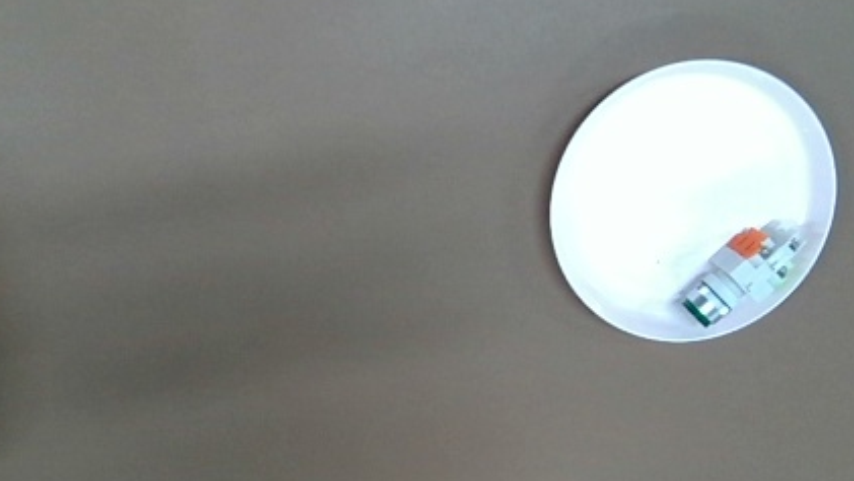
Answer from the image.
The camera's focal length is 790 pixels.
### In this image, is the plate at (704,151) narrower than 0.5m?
yep

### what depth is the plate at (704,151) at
around 50.9cm

